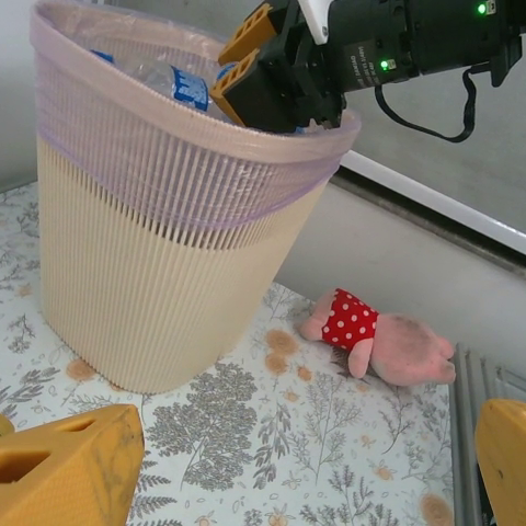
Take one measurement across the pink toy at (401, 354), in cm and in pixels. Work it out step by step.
Physical span ≈ 20.0 cm
Edge pixels: (310, 317), (454, 376)
Span in pixels = sqrt((454 - 310)^2 + (376 - 317)^2) = 156 px
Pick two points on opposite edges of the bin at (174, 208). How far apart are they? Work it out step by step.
Physical span ≈ 36.1 cm
Edge pixels: (50, 326), (214, 37)
Span in pixels = sqrt((214 - 50)^2 + (326 - 37)^2) = 332 px
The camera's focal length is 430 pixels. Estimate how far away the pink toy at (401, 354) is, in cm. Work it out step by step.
Distance from the camera = focal length * physical span / span in pixels = 430 * 20.0 / 156 = 55.1 cm
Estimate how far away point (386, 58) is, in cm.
26.7
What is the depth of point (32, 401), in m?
0.388
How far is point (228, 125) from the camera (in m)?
0.267
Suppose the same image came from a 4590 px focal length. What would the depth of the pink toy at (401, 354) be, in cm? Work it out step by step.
Distance from the camera = focal length * physical span / span in pixels = 4590 * 20.0 / 156 = 588.5 cm
